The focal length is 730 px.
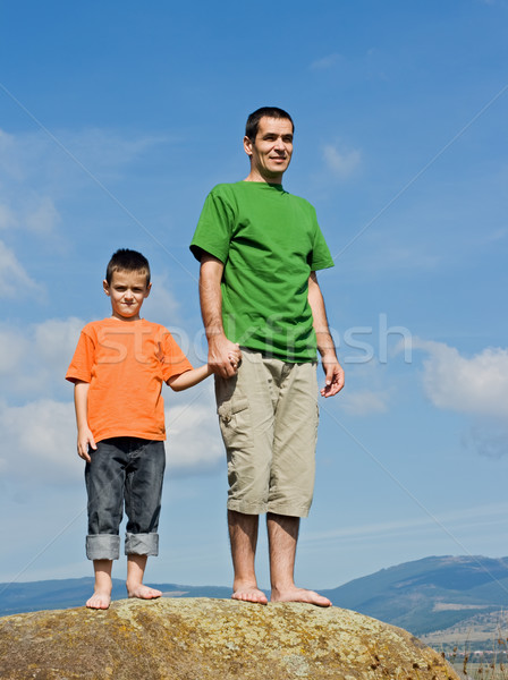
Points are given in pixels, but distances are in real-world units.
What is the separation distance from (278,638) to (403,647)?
0.96 meters

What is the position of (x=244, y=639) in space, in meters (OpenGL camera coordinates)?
(-0.06, -1.87, -4.59)

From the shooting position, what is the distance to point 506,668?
6.25 meters

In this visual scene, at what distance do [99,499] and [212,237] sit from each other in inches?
77.5

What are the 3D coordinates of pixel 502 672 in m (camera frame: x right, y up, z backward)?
(2.07, -2.77, -6.12)

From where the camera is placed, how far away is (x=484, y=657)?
6.23 m

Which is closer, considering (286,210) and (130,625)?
(130,625)

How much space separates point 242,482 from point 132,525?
31.4 inches

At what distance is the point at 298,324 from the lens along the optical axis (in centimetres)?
533

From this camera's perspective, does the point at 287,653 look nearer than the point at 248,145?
Yes

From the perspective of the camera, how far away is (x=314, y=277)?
5832 millimetres

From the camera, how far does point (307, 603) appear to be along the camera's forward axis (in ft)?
17.0

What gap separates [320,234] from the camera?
19.3 feet

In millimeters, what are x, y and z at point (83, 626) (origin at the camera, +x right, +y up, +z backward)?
(-1019, -1709, -4383)

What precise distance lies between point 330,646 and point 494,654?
228 centimetres

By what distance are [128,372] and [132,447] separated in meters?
0.51

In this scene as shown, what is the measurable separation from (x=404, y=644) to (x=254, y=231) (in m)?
3.07

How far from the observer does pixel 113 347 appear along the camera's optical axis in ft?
16.9

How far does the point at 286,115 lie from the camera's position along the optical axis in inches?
219

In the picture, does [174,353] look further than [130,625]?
Yes

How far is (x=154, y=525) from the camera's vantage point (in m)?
4.95
